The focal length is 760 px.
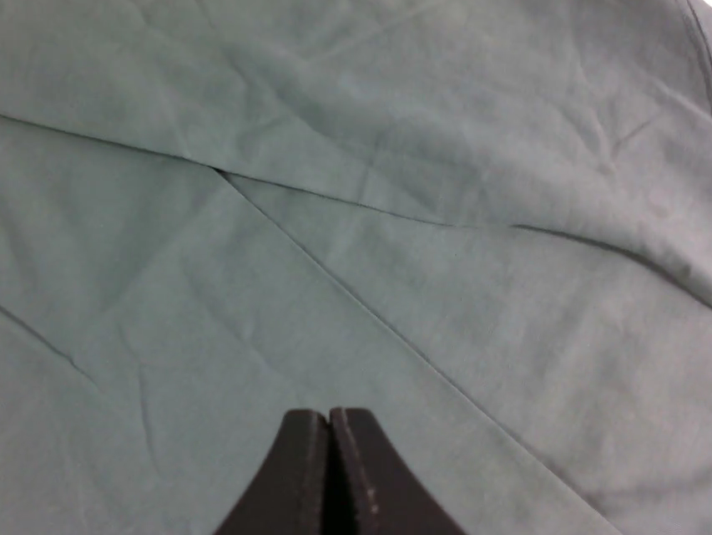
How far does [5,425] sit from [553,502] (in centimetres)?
23.4

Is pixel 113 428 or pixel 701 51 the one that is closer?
pixel 113 428

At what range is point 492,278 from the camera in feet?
1.12

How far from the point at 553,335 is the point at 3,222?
0.24 metres

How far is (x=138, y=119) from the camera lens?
0.33 m

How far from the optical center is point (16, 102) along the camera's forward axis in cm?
32.8

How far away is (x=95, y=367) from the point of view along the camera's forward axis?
317 mm

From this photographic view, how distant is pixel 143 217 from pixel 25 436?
0.344 feet

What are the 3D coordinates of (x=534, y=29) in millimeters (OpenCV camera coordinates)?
(82, -110, 357)

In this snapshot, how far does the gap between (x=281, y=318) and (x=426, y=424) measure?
77 mm

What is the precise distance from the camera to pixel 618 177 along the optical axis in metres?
0.35

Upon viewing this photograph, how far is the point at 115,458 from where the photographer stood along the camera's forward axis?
313 millimetres

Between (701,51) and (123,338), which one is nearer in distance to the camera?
(123,338)

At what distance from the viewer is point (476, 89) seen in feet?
1.15

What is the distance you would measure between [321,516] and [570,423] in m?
0.27

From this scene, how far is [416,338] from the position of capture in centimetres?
33.4

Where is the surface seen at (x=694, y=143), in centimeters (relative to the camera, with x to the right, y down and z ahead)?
(15.3, -5.6, 35.7)

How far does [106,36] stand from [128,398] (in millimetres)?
163

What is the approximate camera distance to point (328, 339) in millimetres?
330

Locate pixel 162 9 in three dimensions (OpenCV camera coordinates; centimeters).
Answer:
(-8.8, -11.8, 34.2)
